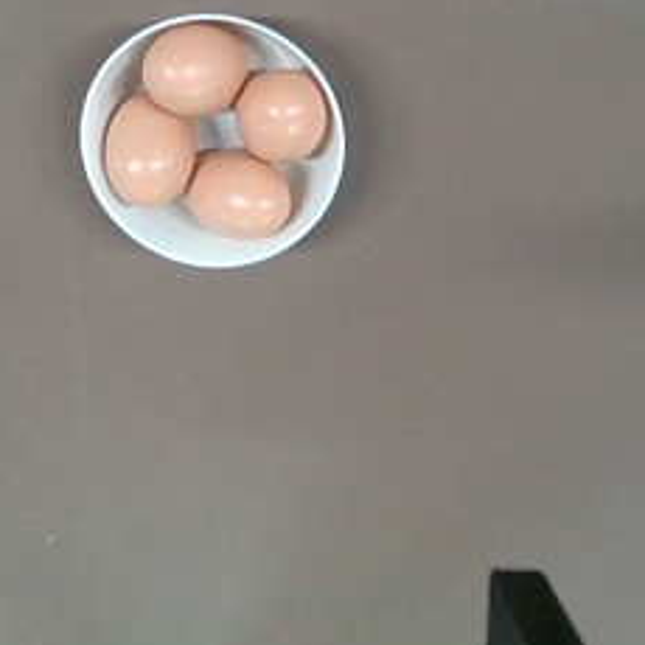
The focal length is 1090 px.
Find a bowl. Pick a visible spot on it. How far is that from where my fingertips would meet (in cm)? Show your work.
Where the fingertips would meet: pixel (179, 593), depth ≈ 16.4 cm
Bowl: pixel (166, 234), depth ≈ 51.6 cm
Ahead = object depth - fingertip depth = 51.6 - 16.4 = 35.2 cm
Right of the fingertips ≈ -2.9 cm
Down from the fingertips ≈ -4.3 cm
Straight-line distance = √(ahead² + right² + down²) = √(35.2² + (-2.9)² + (-4.3)²) = 35.6 cm
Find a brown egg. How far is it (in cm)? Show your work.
Position in the image: (147, 138)
Opposite edges: (124, 201), (168, 113)
Size in pixels = √((168 - 124)² + (201 - 113)²) = 98 px
Actual size ≈ 4.5 cm
Distance = focal length × actual size / size in pixels = 1090 × 4.5 / 98 = 50.1 cm
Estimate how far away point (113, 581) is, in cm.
64.1
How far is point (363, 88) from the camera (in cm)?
52.2
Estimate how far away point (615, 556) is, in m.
0.60
